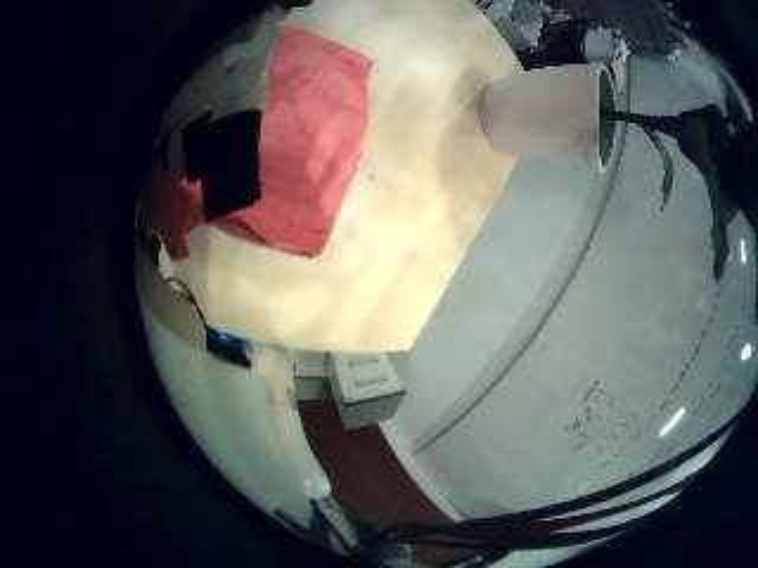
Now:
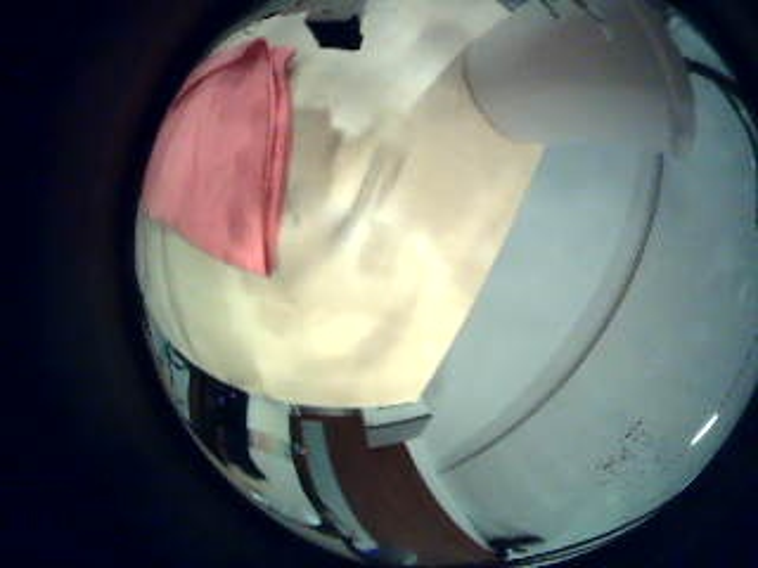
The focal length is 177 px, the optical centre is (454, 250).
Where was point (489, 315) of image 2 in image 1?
[462, 293]
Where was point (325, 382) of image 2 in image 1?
[344, 320]
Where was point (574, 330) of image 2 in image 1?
[534, 302]
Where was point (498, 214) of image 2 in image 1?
[485, 198]
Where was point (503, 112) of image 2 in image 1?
[499, 137]
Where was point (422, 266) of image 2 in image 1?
[438, 224]
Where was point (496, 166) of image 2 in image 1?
[488, 168]
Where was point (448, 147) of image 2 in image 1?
[464, 153]
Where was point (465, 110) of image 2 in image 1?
[476, 131]
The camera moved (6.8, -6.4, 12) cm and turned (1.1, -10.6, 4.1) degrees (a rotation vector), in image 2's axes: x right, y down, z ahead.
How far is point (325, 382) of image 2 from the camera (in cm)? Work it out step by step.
Same point in image 1: (344, 320)
Lens distortion: too large to triangulate
Depth: about 20.4 cm
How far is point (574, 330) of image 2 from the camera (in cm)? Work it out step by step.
Same point in image 1: (534, 302)
Lens distortion: too large to triangulate
Depth: about 49.7 cm
